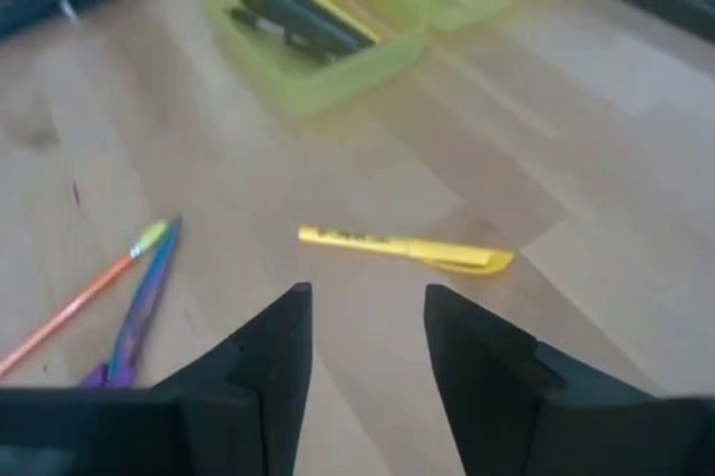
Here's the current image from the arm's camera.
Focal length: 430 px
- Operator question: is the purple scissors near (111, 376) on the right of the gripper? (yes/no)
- No.
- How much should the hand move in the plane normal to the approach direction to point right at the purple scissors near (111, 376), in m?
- 0.144 m to the left, 0.116 m down.
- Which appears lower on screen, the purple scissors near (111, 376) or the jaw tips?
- The purple scissors near (111, 376).
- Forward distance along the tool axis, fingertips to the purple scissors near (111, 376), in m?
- 0.118 m.
